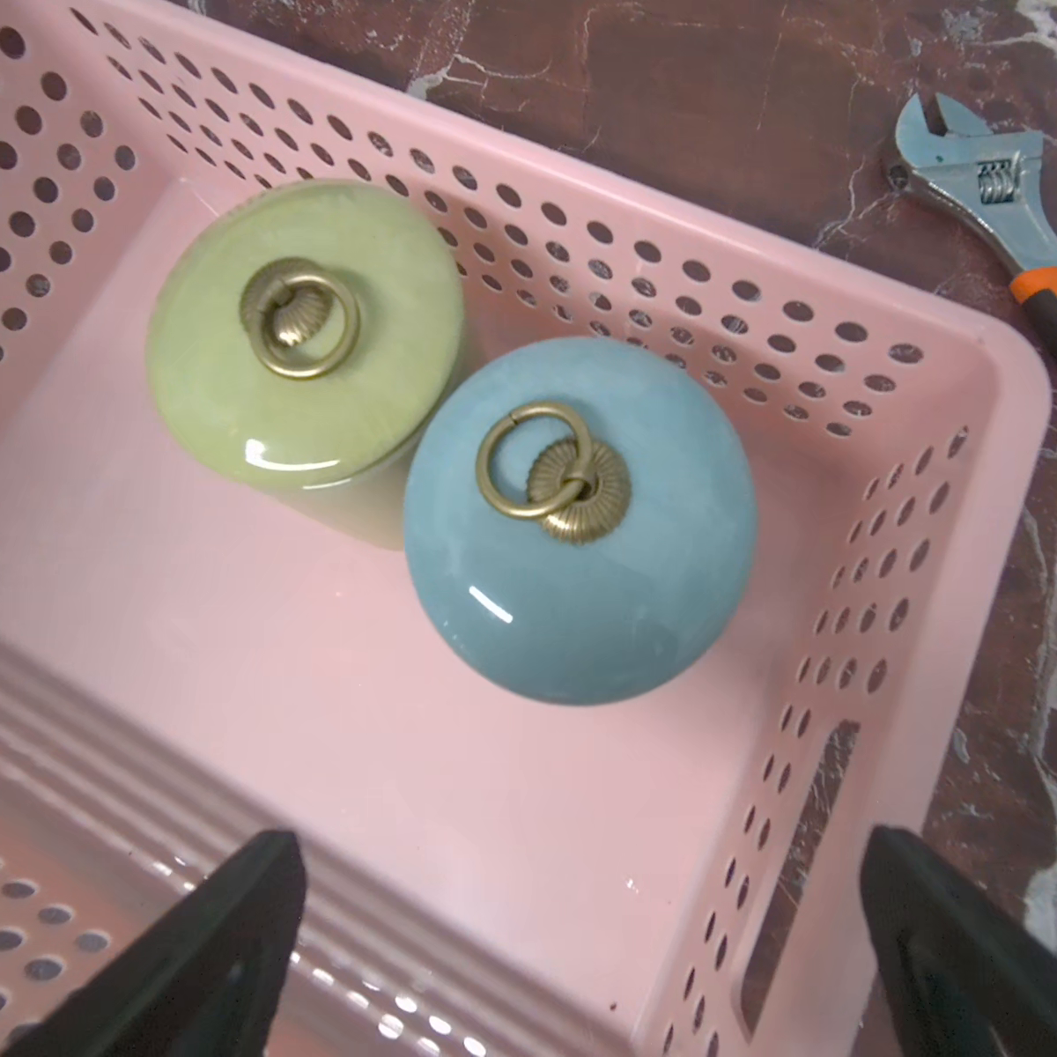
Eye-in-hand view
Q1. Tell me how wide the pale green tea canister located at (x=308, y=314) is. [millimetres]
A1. ~77 millimetres.

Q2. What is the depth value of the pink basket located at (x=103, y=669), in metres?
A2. ~0.219 metres.

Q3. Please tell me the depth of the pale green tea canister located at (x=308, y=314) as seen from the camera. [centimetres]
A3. ~13.5 centimetres.

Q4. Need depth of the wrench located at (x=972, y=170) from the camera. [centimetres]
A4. ~23.2 centimetres.

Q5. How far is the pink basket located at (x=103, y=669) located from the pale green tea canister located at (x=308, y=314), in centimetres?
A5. ~17.1 centimetres.

